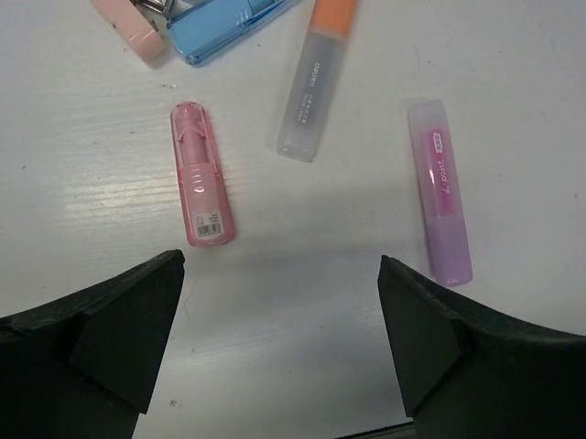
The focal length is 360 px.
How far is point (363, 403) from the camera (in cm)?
23.7
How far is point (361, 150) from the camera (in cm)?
22.9
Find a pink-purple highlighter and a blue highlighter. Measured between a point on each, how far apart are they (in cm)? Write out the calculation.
Pink-purple highlighter: pixel (428, 118), depth ~ 22.6 cm
Blue highlighter: pixel (214, 25), depth ~ 20.2 cm
Offset in the image plane ~ 13.7 cm
Depth offset = 22.6 - 20.2 = 2.4 cm
Distance = sqrt(offset in the image plane**2 + depth offset**2) = sqrt(13.7**2 + 2.4**2) = 13.9 cm
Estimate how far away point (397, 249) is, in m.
0.235
